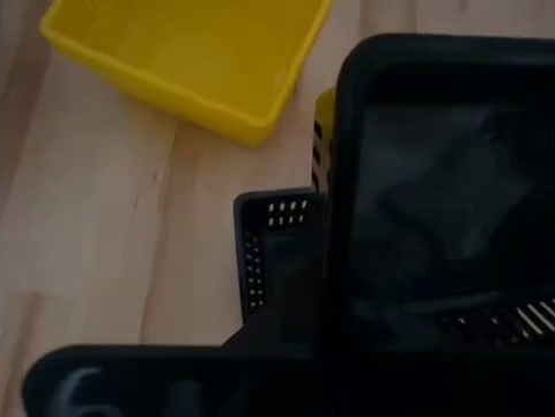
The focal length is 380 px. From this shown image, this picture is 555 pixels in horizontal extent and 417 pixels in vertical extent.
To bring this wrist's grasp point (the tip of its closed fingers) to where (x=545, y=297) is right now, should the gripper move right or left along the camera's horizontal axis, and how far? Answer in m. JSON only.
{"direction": "right", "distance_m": 0.088}

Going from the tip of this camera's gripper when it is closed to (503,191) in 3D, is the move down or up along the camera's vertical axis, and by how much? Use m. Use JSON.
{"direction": "up", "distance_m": 0.026}

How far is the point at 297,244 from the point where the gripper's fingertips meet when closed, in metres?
0.168

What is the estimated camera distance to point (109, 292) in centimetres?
27.1

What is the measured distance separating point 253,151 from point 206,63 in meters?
0.088

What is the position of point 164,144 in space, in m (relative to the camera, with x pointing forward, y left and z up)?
(0.301, 0.089, 0.051)

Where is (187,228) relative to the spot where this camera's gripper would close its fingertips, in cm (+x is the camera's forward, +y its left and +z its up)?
(17.6, 8.1, 0.5)

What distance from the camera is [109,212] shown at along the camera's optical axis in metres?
0.285

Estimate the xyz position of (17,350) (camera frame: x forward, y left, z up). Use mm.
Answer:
(259, 179, -98)

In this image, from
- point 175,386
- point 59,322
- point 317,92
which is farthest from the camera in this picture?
point 317,92

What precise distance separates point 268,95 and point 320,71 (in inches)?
2.06

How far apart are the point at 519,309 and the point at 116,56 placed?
33.1 cm

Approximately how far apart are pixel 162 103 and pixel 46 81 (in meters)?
0.109

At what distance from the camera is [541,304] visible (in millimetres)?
136

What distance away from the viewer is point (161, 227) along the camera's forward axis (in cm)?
28.5

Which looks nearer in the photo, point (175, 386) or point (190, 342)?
point (175, 386)

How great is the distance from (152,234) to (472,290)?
0.729 feet

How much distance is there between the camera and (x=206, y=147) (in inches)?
11.86

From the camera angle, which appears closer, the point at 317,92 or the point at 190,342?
the point at 190,342

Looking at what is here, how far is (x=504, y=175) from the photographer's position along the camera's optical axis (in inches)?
4.76

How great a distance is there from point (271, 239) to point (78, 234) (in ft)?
0.471

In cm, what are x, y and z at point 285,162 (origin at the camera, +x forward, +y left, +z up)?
(30.2, -0.6, 3.7)

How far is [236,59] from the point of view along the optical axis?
321 mm

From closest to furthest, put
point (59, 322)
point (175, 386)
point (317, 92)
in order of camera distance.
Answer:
1. point (175, 386)
2. point (59, 322)
3. point (317, 92)

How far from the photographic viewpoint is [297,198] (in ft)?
0.825

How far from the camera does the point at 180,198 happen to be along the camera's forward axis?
29.0 centimetres

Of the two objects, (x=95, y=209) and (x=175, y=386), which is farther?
(x=95, y=209)
